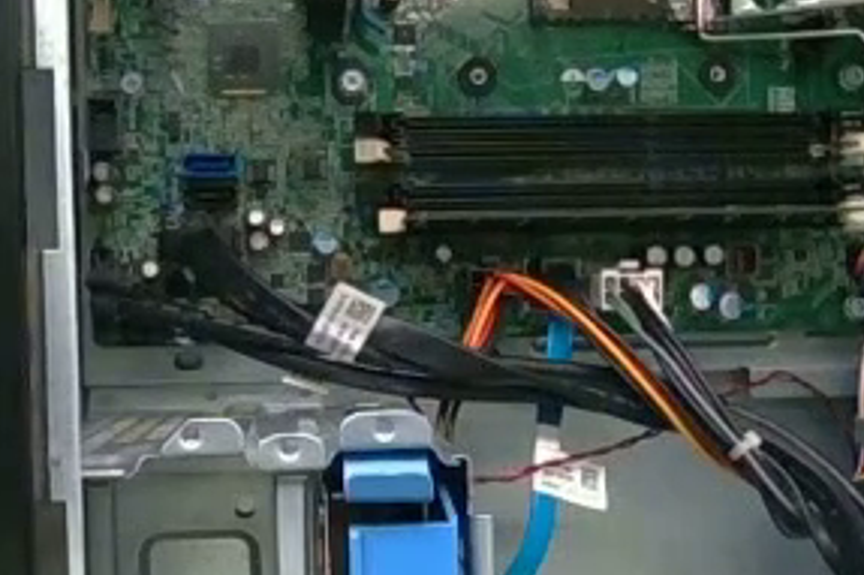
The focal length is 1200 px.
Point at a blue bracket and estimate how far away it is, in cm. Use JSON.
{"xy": [404, 534], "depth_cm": 22.5}
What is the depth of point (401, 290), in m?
0.364
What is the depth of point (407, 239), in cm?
36.3
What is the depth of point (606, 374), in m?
0.325
